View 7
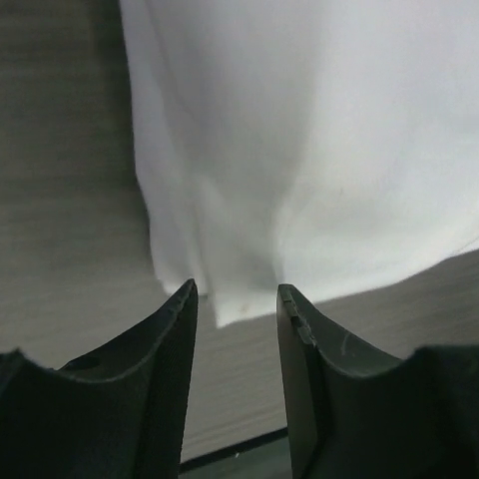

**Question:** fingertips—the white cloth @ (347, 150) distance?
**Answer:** 6.6 cm

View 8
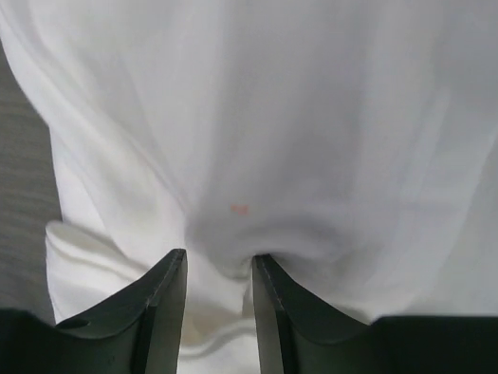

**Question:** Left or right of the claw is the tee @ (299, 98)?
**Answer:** right

